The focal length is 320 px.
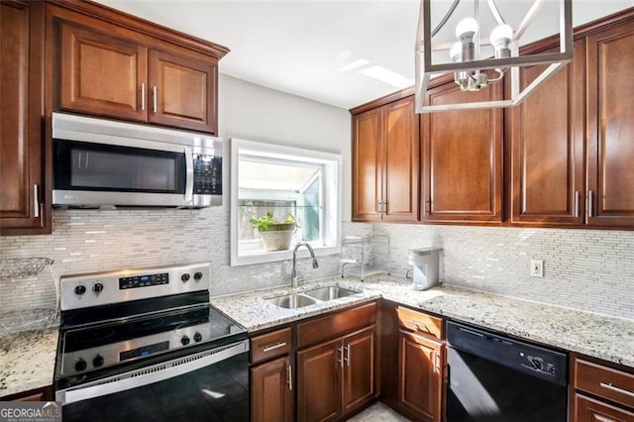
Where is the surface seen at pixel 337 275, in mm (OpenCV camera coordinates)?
(187, 599, 2945)

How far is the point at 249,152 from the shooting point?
2.44 m

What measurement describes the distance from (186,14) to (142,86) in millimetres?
432

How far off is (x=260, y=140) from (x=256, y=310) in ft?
4.11

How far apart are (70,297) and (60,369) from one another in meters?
0.52

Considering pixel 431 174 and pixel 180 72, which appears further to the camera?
pixel 431 174

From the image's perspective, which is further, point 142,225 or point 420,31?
point 142,225

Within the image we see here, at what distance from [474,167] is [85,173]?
2.24 meters

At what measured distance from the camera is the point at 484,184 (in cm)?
210

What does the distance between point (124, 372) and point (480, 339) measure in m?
1.76

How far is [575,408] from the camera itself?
148cm

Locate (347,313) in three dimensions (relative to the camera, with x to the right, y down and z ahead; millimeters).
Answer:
(206, 698, 2172)

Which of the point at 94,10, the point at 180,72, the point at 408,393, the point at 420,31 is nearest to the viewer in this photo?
the point at 420,31

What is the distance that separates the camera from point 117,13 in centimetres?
157

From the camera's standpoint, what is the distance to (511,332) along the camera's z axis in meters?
1.66

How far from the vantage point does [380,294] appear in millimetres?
2373

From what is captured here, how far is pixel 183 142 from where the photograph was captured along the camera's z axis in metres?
1.75

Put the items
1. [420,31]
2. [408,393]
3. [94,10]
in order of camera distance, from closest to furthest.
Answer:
[420,31]
[94,10]
[408,393]

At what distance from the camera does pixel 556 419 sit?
1.52 metres

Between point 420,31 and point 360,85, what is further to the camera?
point 360,85

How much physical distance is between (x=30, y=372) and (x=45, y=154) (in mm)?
906

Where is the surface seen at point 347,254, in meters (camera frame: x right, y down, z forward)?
(0.29, 0.41, 3.03)

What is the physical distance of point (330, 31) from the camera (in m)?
1.71
